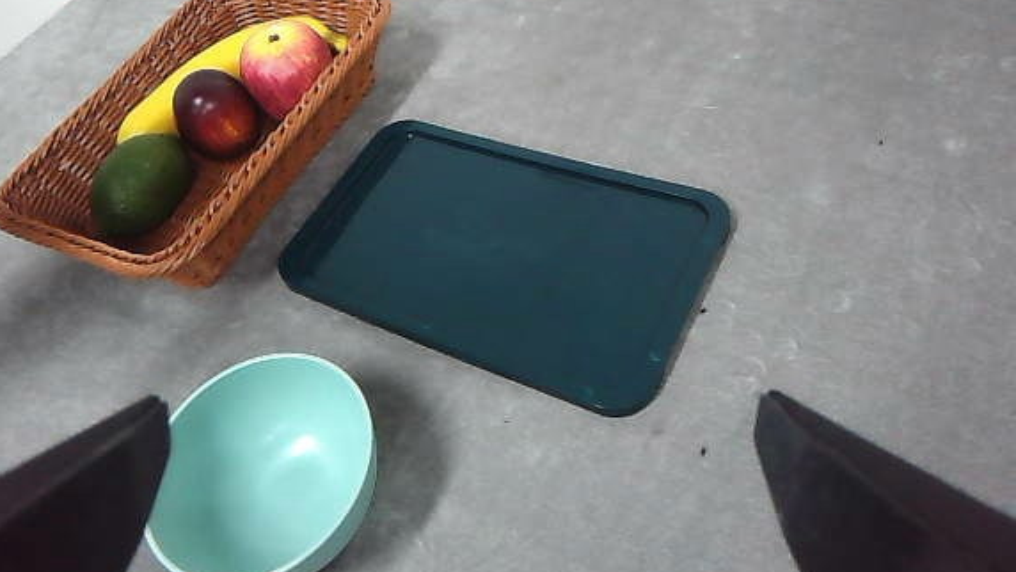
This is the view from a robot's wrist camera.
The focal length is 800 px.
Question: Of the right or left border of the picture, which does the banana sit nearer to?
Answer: left

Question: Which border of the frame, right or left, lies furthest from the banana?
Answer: right

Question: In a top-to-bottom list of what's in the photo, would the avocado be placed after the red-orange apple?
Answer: yes

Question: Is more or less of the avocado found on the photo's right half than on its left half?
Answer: less

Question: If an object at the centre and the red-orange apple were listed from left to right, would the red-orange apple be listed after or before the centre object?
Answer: before

